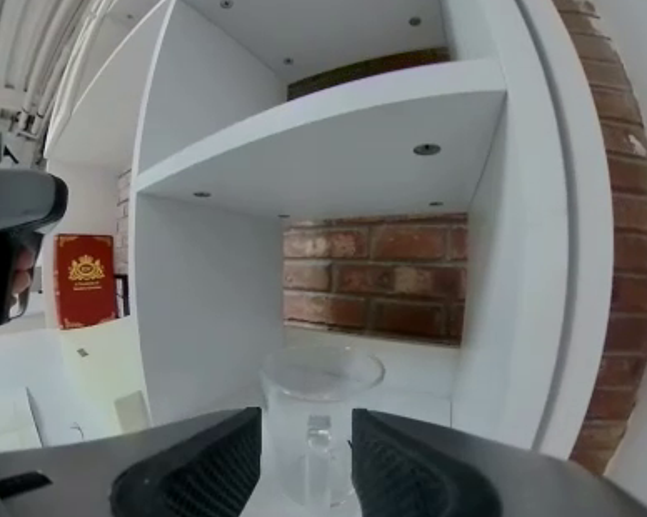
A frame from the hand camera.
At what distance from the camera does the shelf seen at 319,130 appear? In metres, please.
0.117
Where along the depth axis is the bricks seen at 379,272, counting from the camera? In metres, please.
0.413
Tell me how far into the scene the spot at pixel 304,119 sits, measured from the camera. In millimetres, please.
111
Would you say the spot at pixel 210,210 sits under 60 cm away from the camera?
yes
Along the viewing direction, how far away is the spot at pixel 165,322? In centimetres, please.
21.1
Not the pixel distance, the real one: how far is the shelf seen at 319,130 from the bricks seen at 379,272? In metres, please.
0.322
